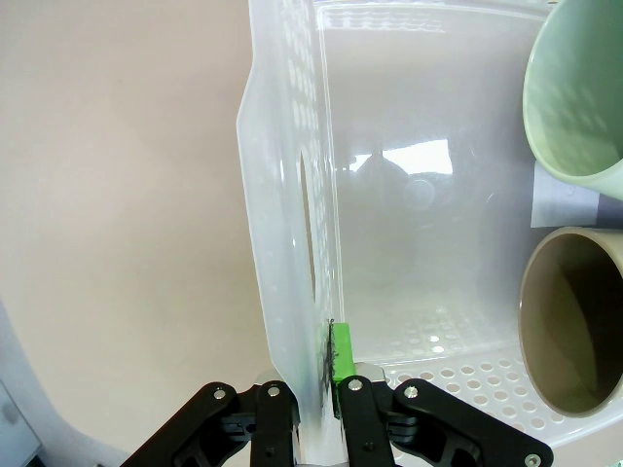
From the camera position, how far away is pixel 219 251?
21.9cm

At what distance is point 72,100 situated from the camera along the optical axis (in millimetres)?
203

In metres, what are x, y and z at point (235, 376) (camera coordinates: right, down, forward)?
(-0.058, 0.105, 0.252)

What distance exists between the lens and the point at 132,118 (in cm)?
20.0

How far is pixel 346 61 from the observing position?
18.5 cm

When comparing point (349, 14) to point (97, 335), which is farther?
point (97, 335)

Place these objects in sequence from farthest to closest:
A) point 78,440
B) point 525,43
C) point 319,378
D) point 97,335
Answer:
point 78,440, point 97,335, point 525,43, point 319,378

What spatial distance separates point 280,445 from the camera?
0.08 m

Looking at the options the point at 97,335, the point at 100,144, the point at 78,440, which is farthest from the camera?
the point at 78,440

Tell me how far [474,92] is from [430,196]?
0.228 feet

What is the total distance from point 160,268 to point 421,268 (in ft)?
0.58

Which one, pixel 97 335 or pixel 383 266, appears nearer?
pixel 383 266

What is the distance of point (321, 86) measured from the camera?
190 mm

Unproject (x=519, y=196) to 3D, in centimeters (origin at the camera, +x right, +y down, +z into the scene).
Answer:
(13.3, -2.7, 19.8)

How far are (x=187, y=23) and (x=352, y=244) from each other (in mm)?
171

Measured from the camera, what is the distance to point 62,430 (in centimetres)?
37.4

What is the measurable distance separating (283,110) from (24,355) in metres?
0.47

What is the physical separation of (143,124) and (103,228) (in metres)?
0.09

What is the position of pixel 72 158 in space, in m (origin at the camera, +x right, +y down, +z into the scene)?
(-0.179, -0.061, 0.218)

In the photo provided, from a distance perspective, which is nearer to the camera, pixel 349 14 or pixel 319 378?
pixel 319 378

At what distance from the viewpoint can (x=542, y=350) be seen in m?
0.18

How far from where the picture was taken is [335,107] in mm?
194
